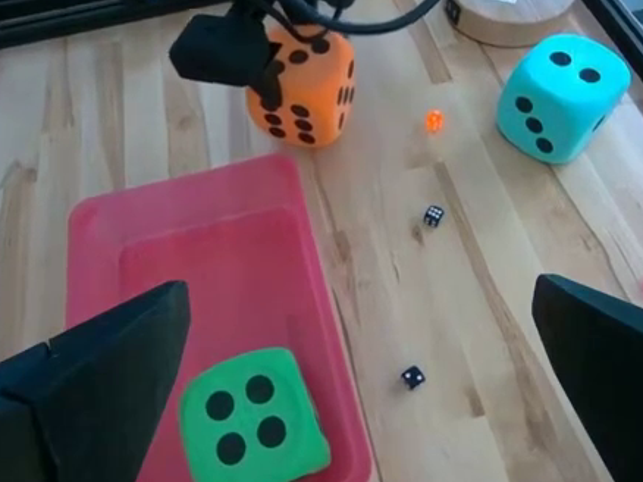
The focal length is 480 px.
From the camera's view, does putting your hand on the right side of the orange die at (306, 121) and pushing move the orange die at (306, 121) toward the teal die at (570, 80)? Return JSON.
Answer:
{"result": "no"}
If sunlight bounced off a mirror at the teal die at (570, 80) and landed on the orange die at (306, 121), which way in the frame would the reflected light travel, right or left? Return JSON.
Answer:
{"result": "left"}
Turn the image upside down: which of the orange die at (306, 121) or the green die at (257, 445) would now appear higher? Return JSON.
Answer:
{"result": "the green die"}
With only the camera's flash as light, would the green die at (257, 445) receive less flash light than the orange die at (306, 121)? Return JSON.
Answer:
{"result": "no"}
